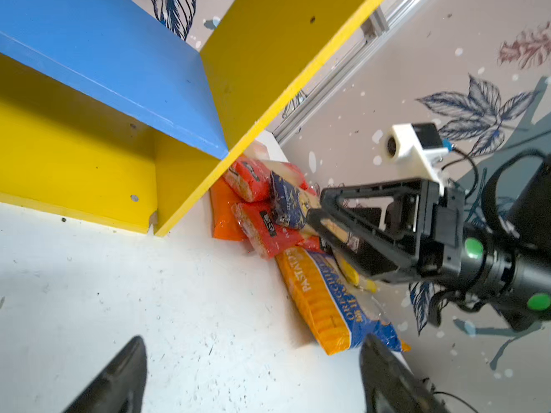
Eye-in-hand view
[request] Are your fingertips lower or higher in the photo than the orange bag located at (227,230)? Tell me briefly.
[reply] In the photo, the fingertips appear lower than the orange bag located at (227,230).
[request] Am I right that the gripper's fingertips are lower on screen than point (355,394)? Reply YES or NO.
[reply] NO.
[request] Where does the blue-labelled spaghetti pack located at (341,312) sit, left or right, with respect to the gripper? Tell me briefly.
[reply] Right, no doubt.
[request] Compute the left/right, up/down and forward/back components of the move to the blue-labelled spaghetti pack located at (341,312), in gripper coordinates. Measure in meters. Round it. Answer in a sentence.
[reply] It's 0.14 m to the right, 0.26 m down and 0.23 m forward.
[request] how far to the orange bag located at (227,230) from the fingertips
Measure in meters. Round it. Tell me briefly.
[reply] approx 0.33 m
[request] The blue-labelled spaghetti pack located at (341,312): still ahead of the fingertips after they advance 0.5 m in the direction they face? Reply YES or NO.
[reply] NO
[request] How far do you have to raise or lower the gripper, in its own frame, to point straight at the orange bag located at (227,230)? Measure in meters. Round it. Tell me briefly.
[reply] You'd move 0.16 m down.
